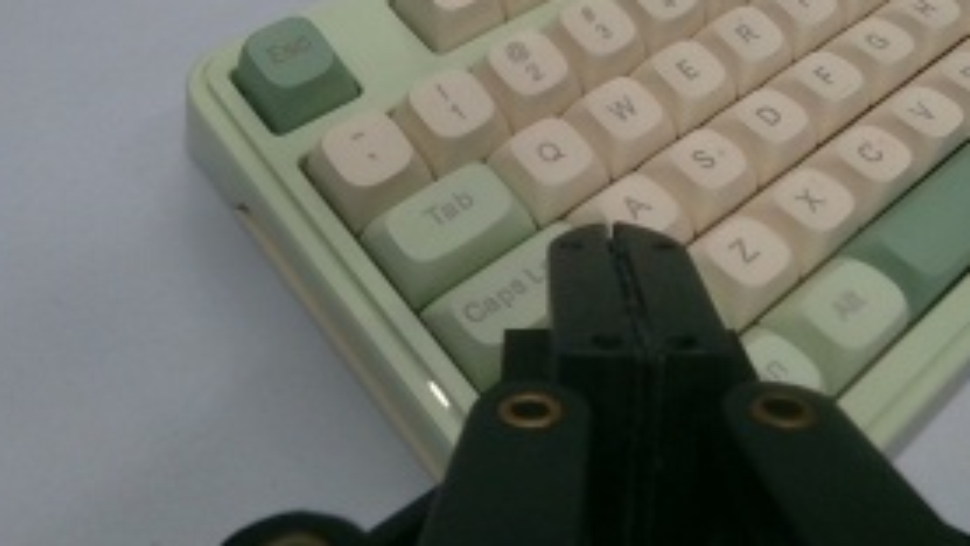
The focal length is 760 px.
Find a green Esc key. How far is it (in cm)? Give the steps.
Pixel: (295, 78)
Endpoints: (248, 103), (332, 45)
Apparent size = √((332 − 248)² + (103 − 45)²) = 102 px
True size ≈ 2.0 cm
Depth = focal length × true size ÷ apparent size = 760 × 2.0 ÷ 102 = 14.9 cm
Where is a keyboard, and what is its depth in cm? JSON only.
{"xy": [845, 47], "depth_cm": 16.8}
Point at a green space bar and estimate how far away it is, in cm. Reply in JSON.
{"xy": [922, 243], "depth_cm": 14.1}
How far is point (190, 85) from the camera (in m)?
0.15
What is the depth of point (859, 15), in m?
0.18
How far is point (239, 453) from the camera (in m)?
0.14
